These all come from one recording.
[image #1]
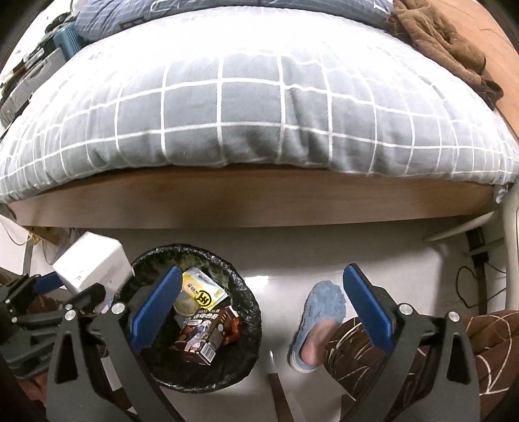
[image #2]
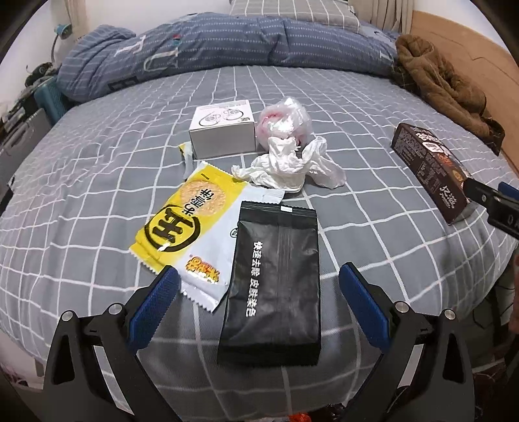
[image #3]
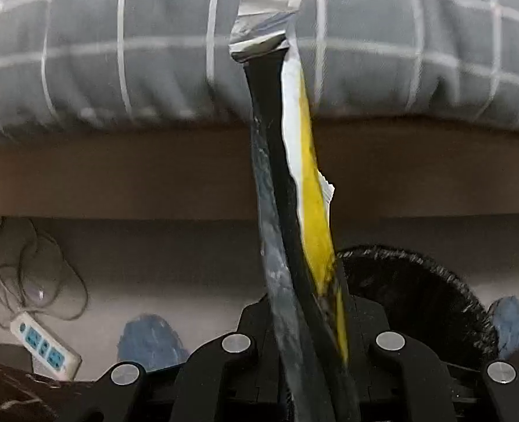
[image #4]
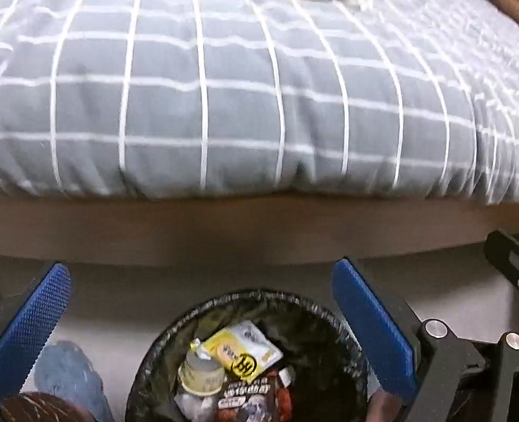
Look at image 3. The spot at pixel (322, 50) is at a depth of 5.7 inches.
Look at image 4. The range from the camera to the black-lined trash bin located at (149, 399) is 12.3 inches.
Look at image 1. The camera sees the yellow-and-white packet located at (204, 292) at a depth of 17.1 inches.
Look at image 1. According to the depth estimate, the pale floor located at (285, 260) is 22.7 inches from the camera.
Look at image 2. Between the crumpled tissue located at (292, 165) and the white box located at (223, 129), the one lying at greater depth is the white box.
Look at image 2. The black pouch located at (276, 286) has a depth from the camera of 4.7 inches.
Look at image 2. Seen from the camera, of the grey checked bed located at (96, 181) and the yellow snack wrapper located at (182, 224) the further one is the grey checked bed.
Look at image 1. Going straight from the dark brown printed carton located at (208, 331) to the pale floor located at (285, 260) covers 12.0 inches.
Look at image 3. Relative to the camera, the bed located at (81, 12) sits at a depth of 5.7 inches.
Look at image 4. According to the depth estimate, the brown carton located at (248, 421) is 15.9 inches from the camera.
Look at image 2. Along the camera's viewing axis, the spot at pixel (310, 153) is 6.4 inches out.
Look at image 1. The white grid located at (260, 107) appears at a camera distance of 5.4 inches.
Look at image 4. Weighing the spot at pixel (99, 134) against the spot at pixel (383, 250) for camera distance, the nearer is the spot at pixel (99, 134).
